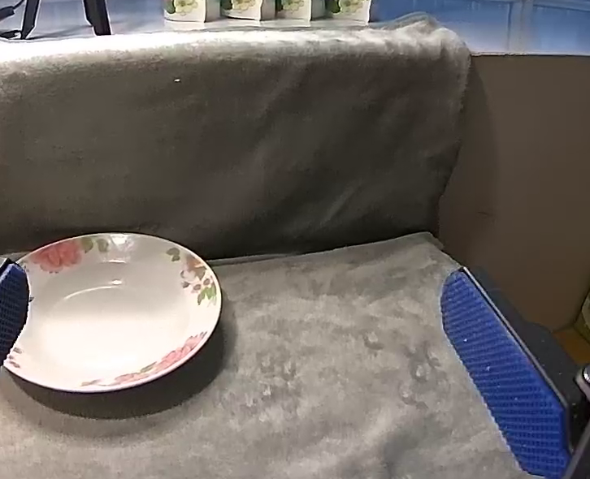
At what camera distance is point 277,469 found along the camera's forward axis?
10.87 inches

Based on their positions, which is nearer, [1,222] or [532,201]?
[1,222]

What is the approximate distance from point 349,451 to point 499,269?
388 millimetres

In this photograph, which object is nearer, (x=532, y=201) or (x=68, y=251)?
(x=68, y=251)

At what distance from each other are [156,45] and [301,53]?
116 mm

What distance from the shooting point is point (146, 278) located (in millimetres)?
401

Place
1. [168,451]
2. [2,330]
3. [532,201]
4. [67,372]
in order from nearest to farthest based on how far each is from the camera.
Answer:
1. [2,330]
2. [168,451]
3. [67,372]
4. [532,201]

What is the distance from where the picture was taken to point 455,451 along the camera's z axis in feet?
0.932

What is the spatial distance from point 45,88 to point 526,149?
0.478 m

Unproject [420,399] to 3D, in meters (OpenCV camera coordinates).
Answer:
(0.086, 0.111, 0.324)

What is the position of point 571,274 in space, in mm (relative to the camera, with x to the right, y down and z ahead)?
(404, 71, 656)

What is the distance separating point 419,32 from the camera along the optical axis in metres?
0.426

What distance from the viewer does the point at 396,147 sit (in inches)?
17.32

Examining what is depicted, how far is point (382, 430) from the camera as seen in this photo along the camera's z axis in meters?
0.302

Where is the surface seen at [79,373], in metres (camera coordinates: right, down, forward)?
(-0.142, 0.098, 0.314)

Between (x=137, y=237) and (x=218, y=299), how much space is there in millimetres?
109

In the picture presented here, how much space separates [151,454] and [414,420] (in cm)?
16.3

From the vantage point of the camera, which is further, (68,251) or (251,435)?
(68,251)

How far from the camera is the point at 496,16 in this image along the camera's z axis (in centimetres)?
124.6

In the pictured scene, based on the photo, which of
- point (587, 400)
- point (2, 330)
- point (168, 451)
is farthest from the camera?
point (168, 451)

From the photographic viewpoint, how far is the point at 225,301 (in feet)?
1.323

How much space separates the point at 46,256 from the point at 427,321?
1.033 ft

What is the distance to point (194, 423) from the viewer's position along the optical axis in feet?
0.986
